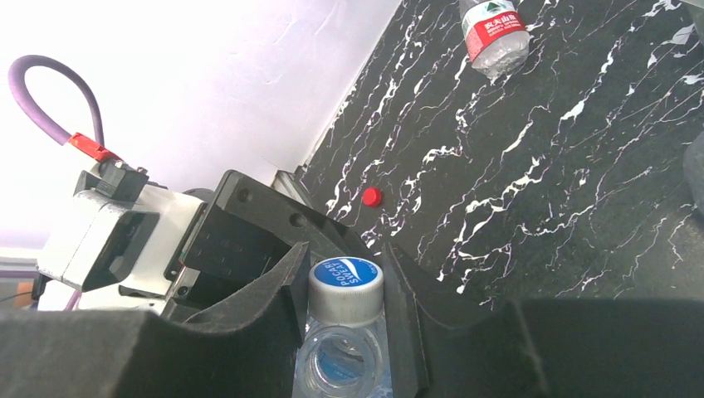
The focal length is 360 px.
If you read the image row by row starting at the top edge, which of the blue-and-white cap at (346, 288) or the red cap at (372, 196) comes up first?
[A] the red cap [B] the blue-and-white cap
[A] the red cap
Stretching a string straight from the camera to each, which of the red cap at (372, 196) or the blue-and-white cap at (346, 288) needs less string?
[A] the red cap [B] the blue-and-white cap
[B] the blue-and-white cap
